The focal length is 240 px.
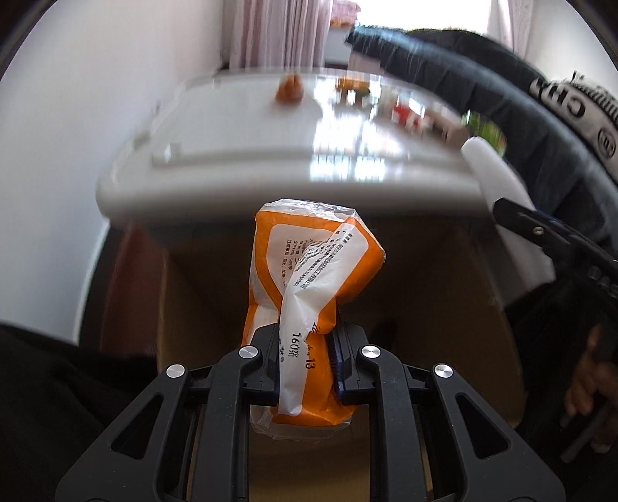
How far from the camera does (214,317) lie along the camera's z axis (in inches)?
14.22

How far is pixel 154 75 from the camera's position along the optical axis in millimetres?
563

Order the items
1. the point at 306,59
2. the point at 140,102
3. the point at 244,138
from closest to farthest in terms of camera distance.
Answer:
the point at 244,138
the point at 140,102
the point at 306,59

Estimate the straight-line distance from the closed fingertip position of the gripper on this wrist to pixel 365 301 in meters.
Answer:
0.343

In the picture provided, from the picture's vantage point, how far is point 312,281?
8.8 centimetres

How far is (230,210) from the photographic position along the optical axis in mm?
201

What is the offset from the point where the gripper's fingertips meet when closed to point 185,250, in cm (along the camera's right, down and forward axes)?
(-12.8, -3.6, 9.0)

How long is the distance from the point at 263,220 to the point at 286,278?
0.033m

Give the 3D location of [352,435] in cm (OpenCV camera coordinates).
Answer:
(8.0, 35.7, 35.4)

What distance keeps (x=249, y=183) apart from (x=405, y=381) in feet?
0.616

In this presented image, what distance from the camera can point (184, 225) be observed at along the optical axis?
0.668 feet

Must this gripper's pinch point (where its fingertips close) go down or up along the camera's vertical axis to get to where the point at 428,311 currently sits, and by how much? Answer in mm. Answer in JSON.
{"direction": "down", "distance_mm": 65}

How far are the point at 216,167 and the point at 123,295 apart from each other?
512 millimetres

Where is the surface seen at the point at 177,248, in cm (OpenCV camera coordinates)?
(-13.7, -0.3, 21.7)

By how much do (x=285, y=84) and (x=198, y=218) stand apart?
27.0 cm

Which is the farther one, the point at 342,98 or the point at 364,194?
the point at 342,98

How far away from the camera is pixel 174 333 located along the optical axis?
18.8 cm

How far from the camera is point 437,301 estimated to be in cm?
32.8

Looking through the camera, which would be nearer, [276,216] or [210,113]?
[276,216]

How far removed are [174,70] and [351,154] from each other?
108.0 centimetres

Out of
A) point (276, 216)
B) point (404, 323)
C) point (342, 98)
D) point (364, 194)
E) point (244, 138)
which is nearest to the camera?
point (276, 216)

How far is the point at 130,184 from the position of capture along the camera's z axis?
0.617 ft

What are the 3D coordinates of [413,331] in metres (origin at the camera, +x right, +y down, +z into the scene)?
(0.192, 0.150, 0.398)

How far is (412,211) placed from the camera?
23.7 cm

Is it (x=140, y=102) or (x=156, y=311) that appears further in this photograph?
(x=140, y=102)

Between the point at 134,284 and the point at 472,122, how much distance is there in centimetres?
81.3

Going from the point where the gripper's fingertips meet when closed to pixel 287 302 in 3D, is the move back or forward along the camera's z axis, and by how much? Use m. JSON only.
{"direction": "back", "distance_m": 0.048}
